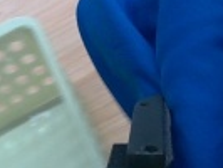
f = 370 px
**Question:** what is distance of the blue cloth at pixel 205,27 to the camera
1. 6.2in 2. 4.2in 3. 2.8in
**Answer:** 2

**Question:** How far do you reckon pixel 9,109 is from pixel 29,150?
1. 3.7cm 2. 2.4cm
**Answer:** 1

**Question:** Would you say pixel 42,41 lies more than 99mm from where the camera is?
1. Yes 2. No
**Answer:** 1

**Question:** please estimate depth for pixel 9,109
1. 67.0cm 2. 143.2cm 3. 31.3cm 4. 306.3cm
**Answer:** 3

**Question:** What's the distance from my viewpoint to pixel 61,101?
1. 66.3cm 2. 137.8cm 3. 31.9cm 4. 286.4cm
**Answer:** 3

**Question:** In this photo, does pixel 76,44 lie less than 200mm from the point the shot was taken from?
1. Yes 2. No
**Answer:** 2

